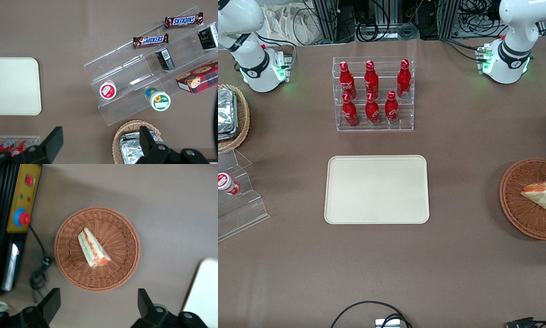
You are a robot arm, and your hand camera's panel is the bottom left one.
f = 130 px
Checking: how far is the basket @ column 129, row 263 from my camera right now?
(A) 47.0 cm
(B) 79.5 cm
(A) 47.0 cm
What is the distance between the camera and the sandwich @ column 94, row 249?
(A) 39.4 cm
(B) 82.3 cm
(A) 39.4 cm
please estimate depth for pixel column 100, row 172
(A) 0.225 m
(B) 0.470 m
(B) 0.470 m
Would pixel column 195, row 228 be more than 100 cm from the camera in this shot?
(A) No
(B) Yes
(A) No
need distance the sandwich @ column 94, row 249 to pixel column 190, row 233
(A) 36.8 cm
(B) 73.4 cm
(A) 36.8 cm
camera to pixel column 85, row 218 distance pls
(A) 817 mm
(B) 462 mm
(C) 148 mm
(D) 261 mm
(B) 462 mm
